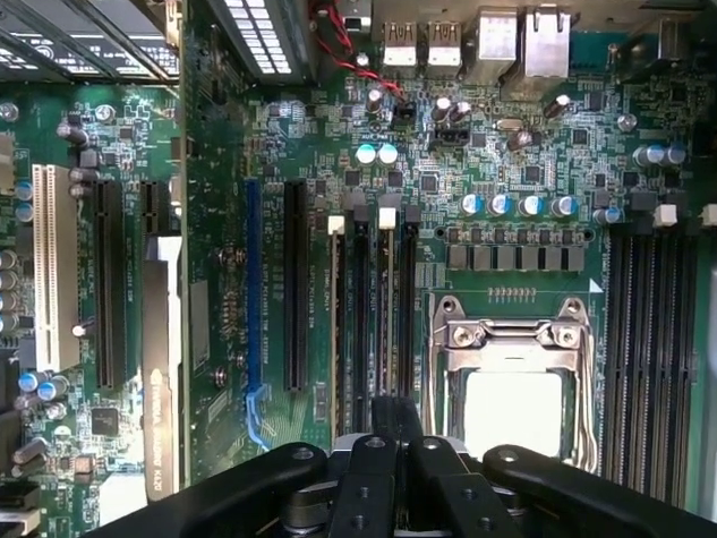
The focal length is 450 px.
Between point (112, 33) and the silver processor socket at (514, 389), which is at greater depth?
The silver processor socket at (514, 389)

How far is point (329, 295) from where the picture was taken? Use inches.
7.8 inches

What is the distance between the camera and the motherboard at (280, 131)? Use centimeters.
19.5 centimeters

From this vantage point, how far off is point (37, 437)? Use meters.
0.198 meters

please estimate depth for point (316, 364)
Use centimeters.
19.9 centimeters

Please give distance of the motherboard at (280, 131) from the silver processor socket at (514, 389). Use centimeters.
15.2 centimeters

